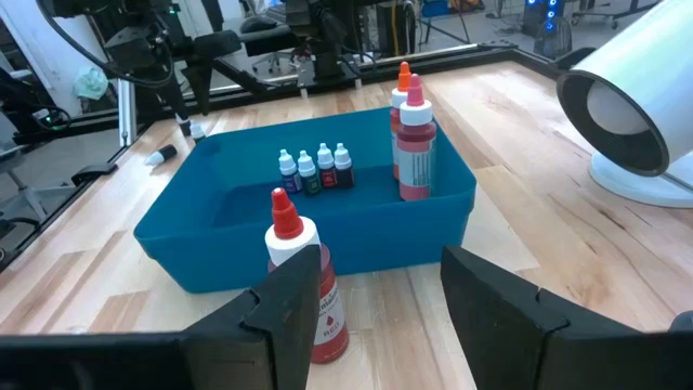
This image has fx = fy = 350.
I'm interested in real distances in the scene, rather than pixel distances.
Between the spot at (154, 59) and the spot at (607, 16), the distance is 420.5 centimetres.
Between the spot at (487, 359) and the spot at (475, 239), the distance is 23.1 centimetres.
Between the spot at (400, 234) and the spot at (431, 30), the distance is 397.5 centimetres.
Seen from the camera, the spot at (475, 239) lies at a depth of 29.7 centimetres.
